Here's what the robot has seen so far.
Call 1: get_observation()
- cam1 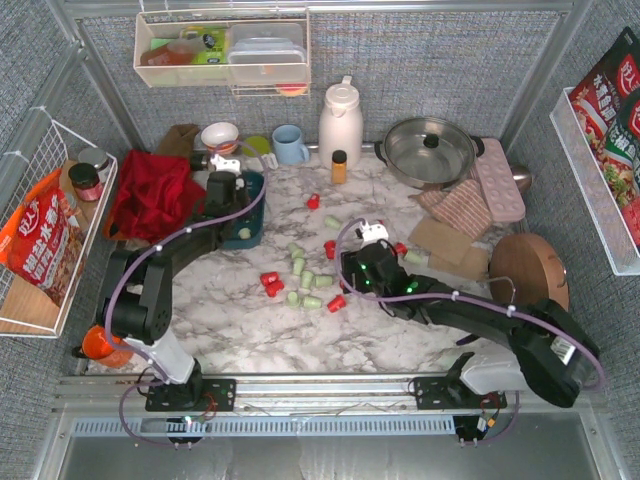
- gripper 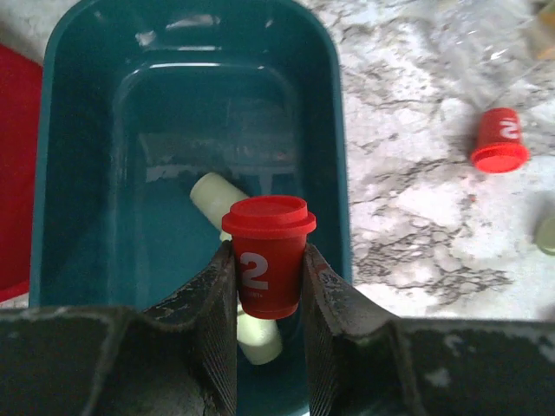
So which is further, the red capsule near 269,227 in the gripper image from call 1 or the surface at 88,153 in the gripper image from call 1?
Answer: the surface at 88,153 in the gripper image from call 1
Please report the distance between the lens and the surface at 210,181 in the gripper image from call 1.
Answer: ~21.8 cm
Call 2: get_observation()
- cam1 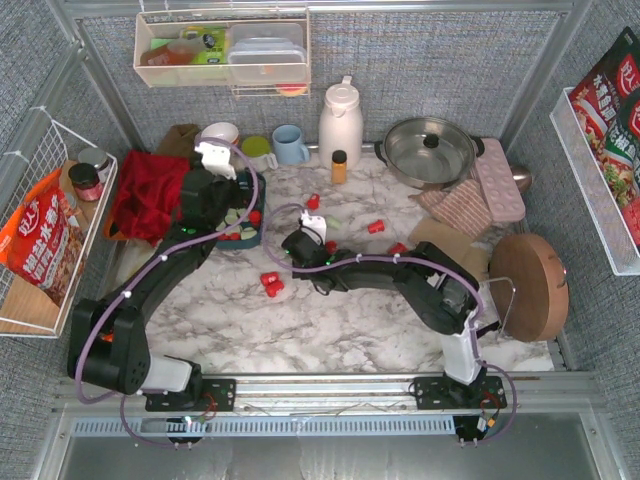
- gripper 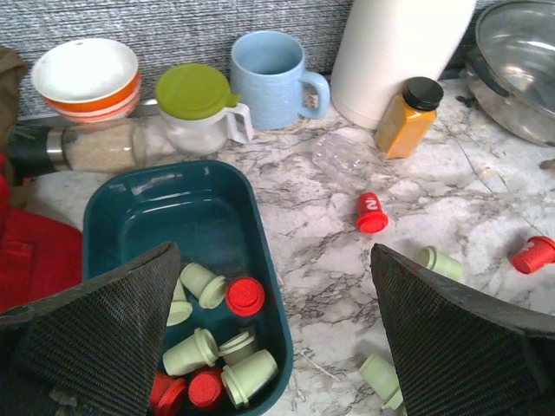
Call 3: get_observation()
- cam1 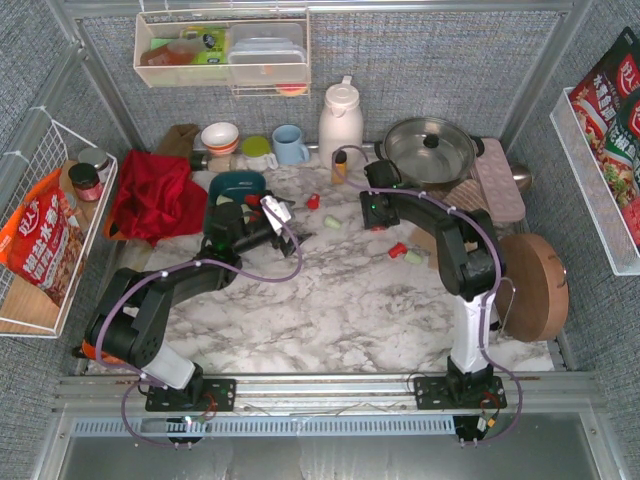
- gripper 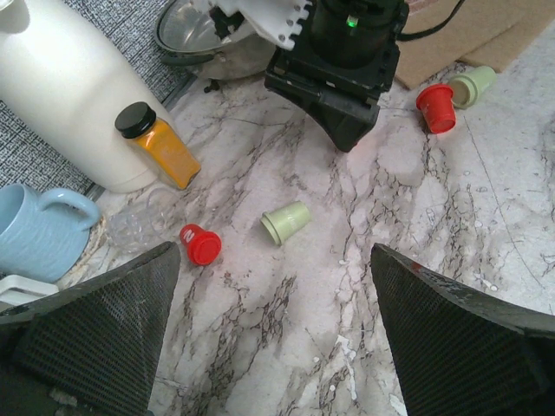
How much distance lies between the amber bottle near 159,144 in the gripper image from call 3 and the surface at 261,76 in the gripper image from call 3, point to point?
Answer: ~21.1 cm
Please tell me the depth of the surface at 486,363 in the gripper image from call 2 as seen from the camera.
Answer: ~6.6 cm
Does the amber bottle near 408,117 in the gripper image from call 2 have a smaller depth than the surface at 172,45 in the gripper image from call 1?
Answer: no
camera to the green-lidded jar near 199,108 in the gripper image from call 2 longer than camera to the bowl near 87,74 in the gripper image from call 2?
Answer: no
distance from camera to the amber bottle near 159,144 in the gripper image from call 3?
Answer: ~37.2 cm
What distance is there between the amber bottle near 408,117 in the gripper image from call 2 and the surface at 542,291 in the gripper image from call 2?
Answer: ~25.7 cm
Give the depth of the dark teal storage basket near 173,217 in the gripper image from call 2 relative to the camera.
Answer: ~38.9 cm
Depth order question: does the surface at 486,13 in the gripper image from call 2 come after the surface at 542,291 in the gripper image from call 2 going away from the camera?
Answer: yes
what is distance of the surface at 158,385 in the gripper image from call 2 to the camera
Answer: ~28.5 cm
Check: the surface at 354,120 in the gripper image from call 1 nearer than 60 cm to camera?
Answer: yes
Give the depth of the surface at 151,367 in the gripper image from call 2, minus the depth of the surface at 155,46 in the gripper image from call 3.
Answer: -44.5 cm
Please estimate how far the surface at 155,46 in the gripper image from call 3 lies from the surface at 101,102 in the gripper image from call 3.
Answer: ~26.3 cm
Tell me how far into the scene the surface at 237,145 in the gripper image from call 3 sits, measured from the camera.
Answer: ~43.9 cm
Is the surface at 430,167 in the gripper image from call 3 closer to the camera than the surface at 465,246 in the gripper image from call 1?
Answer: no
